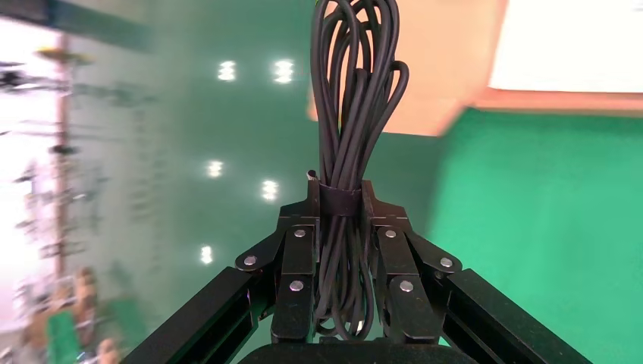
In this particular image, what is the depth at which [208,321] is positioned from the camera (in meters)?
0.082

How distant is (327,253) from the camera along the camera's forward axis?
0.500ft

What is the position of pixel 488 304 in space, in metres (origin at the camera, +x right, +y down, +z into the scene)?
(0.047, 0.033, 0.089)

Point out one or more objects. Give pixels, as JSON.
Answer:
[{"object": "banded data cable", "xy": [352, 92]}]

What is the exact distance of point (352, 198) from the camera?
152 millimetres

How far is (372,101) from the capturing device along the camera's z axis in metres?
0.141

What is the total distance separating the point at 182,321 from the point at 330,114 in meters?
0.102

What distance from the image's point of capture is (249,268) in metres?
0.102

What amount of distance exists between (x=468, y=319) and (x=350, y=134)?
0.279 feet

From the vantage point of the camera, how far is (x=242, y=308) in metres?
0.096

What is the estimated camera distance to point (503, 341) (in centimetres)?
8.3

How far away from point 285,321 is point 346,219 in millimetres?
79

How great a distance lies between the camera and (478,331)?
0.091 m

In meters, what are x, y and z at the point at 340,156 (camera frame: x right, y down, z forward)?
(0.011, -0.012, 0.149)
